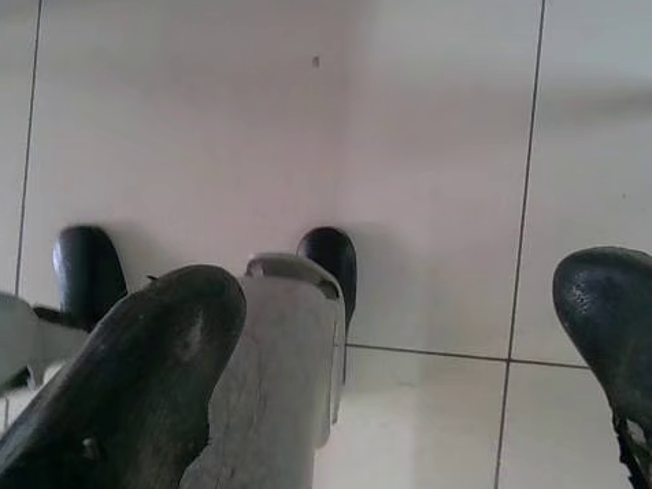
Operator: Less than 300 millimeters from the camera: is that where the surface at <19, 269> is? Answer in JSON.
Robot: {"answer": false}
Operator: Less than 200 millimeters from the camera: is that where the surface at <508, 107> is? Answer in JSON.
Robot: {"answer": false}
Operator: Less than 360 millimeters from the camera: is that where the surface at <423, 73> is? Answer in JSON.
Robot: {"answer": false}
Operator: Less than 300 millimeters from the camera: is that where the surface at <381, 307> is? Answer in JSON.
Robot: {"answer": false}
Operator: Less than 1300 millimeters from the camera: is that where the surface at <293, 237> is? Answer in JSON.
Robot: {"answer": true}
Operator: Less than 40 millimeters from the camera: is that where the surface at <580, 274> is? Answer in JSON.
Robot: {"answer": false}
